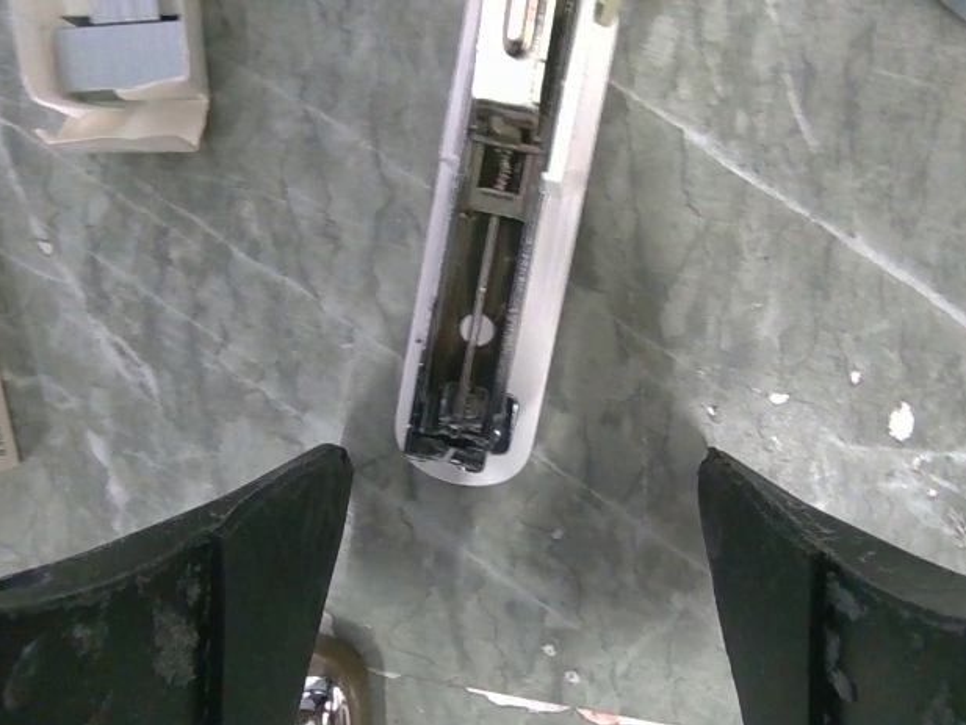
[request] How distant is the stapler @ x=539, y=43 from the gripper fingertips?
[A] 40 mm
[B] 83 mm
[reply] [B] 83 mm
